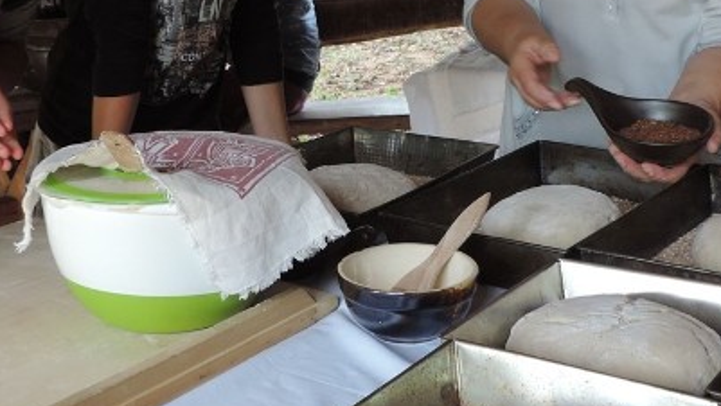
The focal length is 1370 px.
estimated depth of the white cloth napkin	1.3 meters.
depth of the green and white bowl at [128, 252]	1.3 meters.
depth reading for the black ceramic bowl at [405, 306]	1.3 meters.
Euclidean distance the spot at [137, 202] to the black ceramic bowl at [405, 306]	0.3 meters.
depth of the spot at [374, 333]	1.4 meters.
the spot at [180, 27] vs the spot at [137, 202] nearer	The spot at [137, 202].
